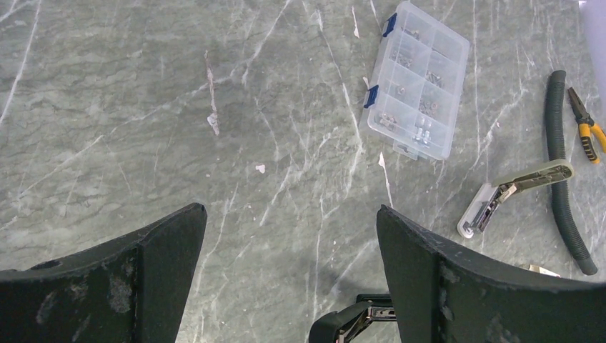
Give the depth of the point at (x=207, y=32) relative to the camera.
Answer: roughly 378 mm
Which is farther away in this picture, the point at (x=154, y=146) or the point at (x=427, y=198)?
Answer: the point at (x=427, y=198)
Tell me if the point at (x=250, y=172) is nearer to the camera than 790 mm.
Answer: yes
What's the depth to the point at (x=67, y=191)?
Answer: roughly 308 mm
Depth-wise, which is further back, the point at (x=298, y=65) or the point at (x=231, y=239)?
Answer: the point at (x=298, y=65)
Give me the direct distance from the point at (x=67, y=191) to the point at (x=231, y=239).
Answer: roughly 173 mm
